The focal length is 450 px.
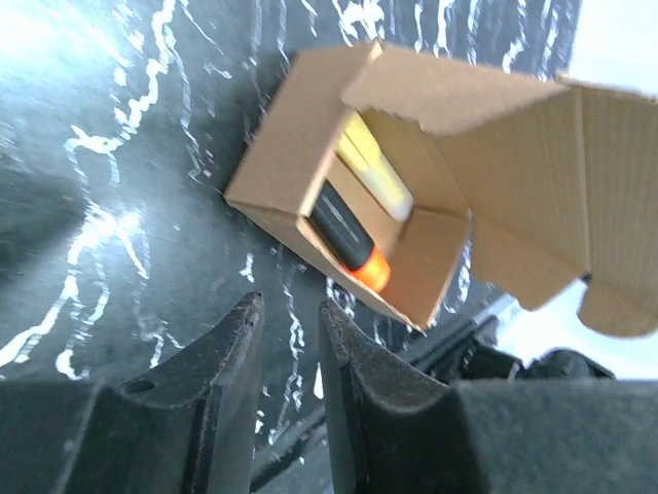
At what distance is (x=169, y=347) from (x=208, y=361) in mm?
141

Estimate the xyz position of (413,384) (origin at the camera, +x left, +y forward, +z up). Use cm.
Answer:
(-1.4, 7.5, -2.3)

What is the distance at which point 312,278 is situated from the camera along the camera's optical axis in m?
0.292

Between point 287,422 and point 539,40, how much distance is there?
19.76 inches

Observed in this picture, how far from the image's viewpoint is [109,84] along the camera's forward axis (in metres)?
0.164

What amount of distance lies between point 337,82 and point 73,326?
15.8 cm

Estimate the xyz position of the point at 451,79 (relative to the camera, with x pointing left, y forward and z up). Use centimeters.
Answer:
(-4.9, 18.2, 6.7)

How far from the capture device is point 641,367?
0.713 metres

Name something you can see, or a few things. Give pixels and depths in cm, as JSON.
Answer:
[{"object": "box", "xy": [300, 170], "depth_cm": 19.8}]

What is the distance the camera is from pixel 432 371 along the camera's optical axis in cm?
51.1

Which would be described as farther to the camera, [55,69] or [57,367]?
[57,367]

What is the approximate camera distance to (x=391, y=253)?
14.06 inches

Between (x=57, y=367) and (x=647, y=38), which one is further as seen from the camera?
(x=647, y=38)

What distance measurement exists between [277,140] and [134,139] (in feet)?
0.217

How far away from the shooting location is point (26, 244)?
0.153m

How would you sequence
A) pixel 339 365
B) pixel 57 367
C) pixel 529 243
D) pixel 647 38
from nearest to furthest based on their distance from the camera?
pixel 339 365 < pixel 57 367 < pixel 529 243 < pixel 647 38

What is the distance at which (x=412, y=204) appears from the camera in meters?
0.358

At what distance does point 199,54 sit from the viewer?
19.2cm
